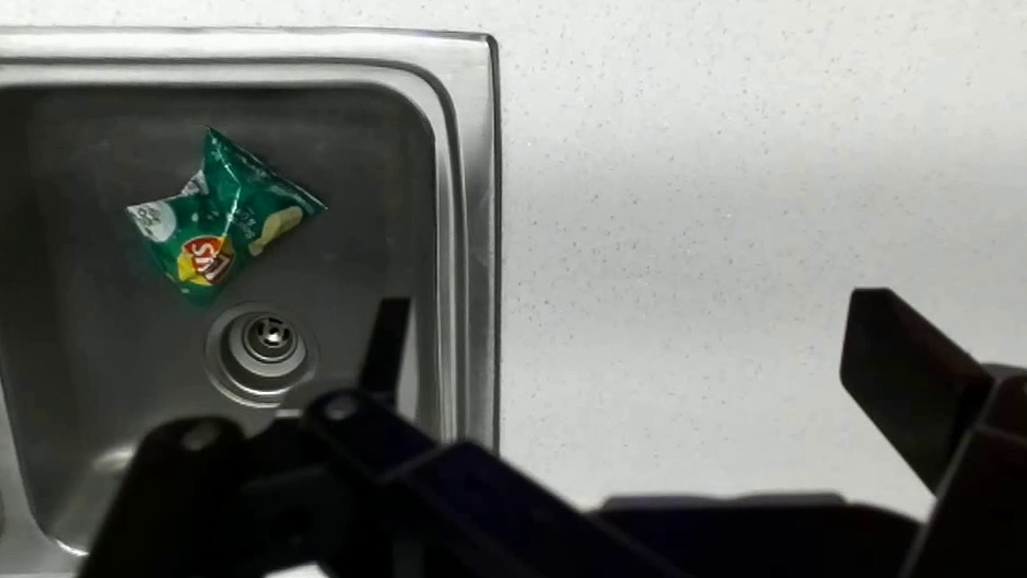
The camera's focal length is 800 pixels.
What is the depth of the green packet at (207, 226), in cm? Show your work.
Real size: about 12.5 cm
Endpoints: (163, 271), (268, 166)
Size in pixels = sqrt((268 - 163)^2 + (271 - 166)^2) = 148 px
Distance = focal length * real size / size in pixels = 800 * 12.5 / 148 = 67.6 cm
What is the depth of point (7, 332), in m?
0.659
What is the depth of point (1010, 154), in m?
0.623
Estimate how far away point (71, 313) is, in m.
0.753
